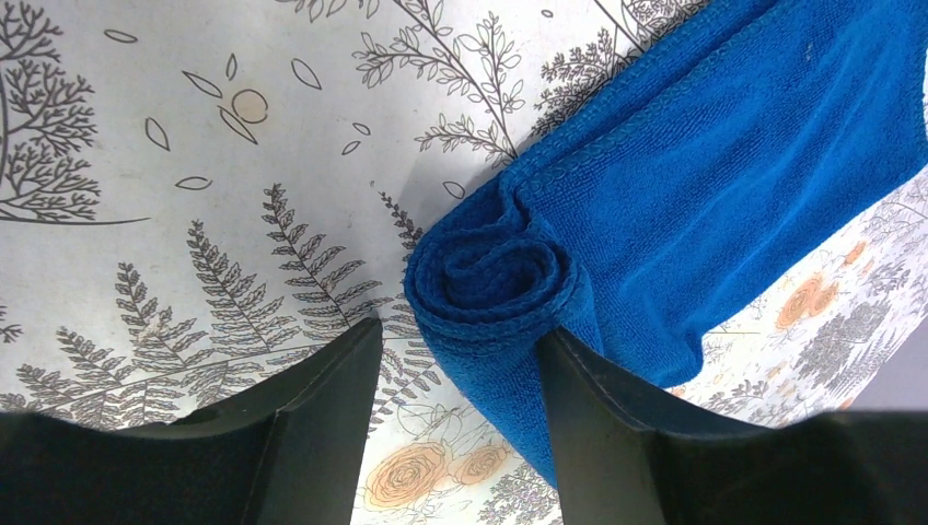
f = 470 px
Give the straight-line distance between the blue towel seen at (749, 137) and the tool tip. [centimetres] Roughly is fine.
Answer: Approximately 13 centimetres
